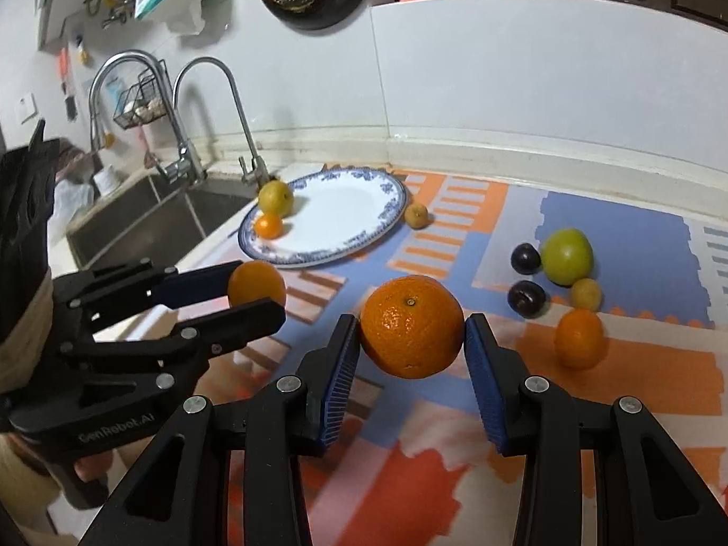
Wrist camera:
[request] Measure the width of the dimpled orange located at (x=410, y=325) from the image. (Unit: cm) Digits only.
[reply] 3.7
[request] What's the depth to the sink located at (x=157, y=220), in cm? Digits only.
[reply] 53.0
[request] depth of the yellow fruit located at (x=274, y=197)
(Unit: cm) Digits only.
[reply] 38.7
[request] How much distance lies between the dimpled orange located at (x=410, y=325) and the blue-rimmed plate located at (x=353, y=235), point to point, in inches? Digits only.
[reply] 10.1
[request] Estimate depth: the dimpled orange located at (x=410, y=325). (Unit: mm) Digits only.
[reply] 106
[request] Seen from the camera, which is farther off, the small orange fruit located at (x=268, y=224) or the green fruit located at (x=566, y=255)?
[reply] small orange fruit
